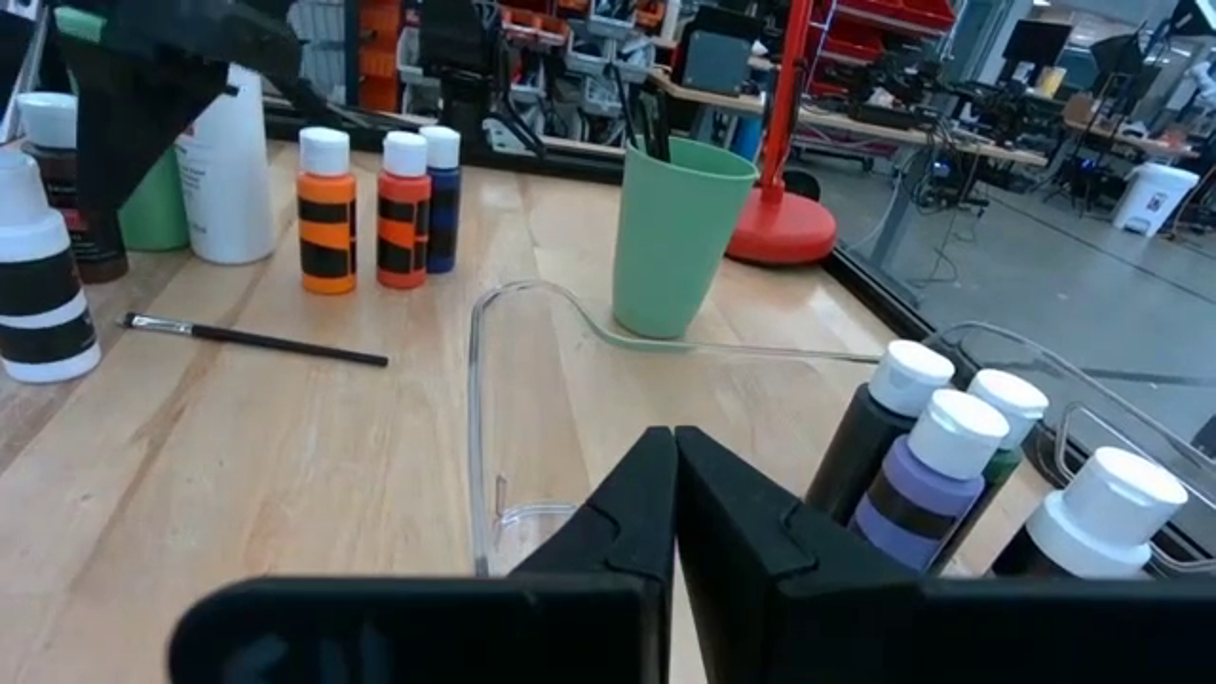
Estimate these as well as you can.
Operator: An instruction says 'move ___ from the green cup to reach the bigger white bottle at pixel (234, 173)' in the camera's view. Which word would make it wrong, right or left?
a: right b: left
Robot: a: right
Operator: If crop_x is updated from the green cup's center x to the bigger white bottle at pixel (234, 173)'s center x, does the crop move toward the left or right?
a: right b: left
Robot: b: left
